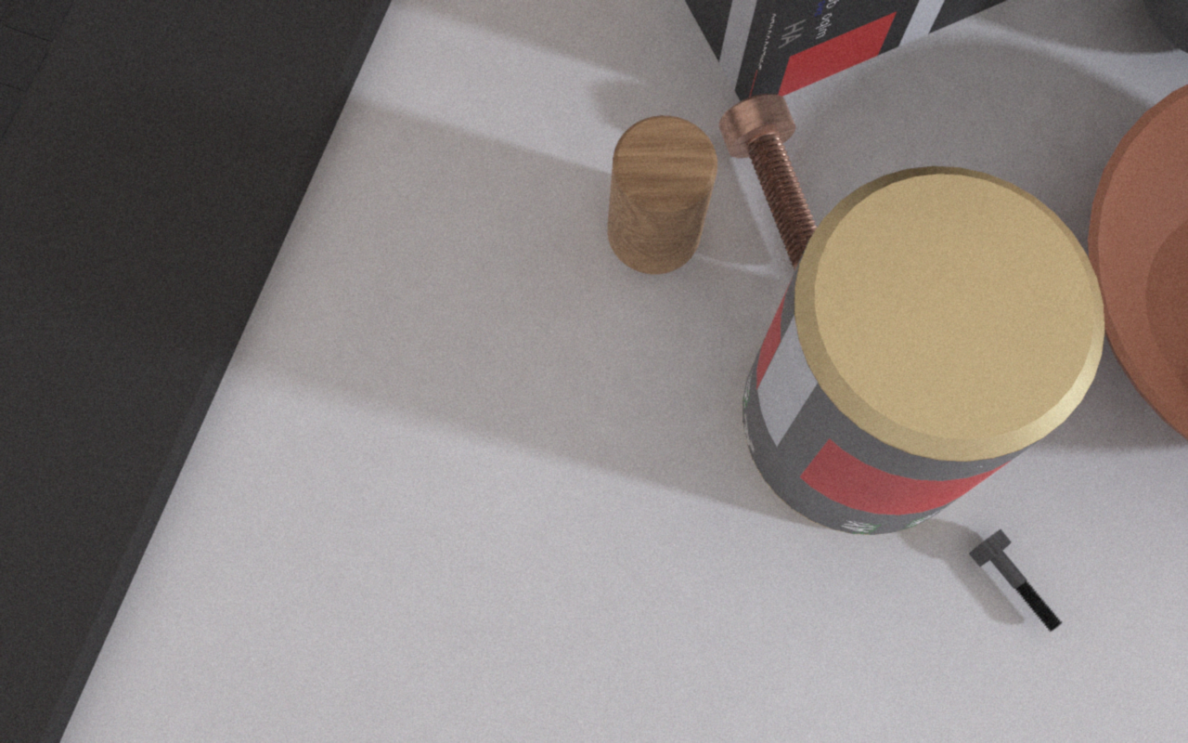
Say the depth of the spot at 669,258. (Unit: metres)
Estimated at 0.432 meters.
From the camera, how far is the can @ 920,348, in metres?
It's 0.325 meters away.
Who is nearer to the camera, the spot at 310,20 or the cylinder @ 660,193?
The cylinder @ 660,193 is in front.
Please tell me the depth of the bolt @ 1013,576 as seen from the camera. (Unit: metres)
0.413 meters from the camera.
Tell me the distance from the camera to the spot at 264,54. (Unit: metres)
That's 0.452 meters.
